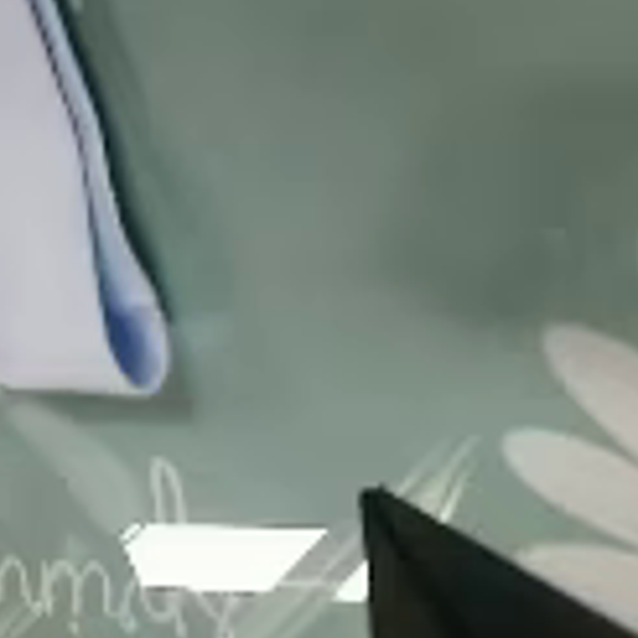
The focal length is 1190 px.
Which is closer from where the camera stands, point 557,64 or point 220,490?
point 557,64

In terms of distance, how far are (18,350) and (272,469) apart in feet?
0.211

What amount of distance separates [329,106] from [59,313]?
0.271 ft

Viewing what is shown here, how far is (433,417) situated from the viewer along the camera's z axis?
0.206m

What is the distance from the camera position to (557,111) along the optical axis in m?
0.169

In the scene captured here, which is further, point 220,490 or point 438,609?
point 220,490

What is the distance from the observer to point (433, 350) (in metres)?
0.200

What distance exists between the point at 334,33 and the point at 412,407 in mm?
65

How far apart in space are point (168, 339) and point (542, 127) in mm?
93

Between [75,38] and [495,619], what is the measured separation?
12.5 centimetres

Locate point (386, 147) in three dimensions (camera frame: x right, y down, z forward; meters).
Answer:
(0.010, -0.027, 0.187)

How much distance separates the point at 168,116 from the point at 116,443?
8.2 centimetres

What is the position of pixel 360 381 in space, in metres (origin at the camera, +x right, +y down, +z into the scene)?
(0.007, 0.011, 0.211)

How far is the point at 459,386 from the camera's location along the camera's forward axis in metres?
0.200

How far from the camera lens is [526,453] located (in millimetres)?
199

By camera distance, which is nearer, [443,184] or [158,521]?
[443,184]

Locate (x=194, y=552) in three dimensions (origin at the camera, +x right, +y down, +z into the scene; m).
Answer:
(-0.027, 0.051, 0.257)

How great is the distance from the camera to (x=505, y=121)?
0.571ft

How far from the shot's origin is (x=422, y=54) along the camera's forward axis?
0.576ft

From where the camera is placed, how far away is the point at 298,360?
0.217 m

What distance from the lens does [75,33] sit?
0.690 ft
